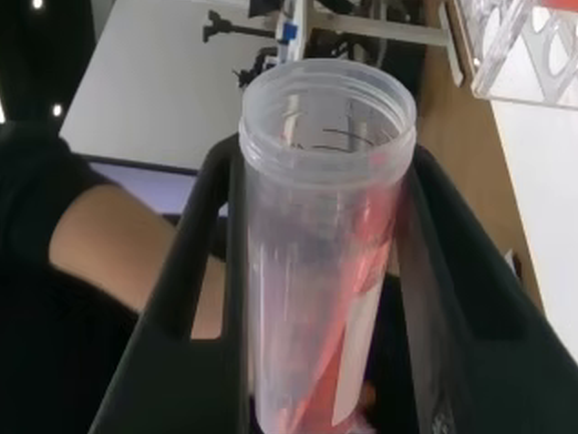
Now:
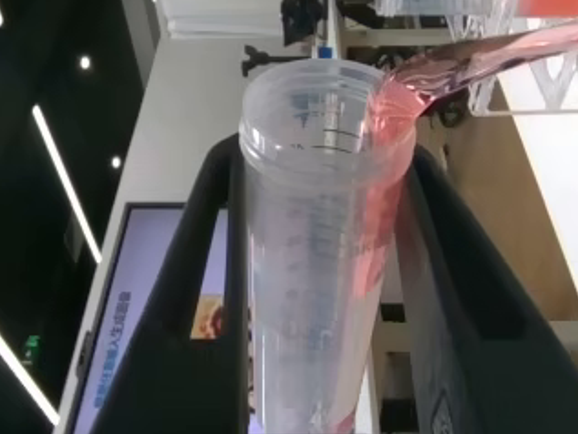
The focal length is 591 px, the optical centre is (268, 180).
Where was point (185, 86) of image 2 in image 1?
[140, 43]
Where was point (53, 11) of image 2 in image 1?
out of view
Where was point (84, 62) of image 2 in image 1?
[37, 2]
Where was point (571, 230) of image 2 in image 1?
[541, 225]
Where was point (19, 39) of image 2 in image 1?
out of view
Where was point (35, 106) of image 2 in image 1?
out of view
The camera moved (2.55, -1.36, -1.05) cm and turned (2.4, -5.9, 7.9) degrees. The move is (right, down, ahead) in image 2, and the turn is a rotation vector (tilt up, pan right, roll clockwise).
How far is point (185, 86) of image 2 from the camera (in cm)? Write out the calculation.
In image 1: (140, 43)
Lens distortion: small
With the camera's turn undone = (140, 43) rotated by (-2.4, 5.9, -7.9) degrees = (188, 85)
Disparity in x = 188 - 185 = 3 px, too small to triangulate
Depth by eye ≈ 456.9 cm
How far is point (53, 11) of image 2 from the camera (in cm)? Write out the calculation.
In image 1: out of view, so can't triangulate
Depth by eye ≈ 524.4 cm
